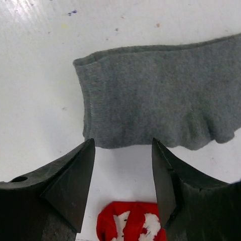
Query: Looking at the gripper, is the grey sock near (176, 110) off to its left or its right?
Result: right
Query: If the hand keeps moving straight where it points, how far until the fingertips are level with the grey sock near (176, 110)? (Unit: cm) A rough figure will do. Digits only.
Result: 4
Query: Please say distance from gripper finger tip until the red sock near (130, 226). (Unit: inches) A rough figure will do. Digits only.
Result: 5
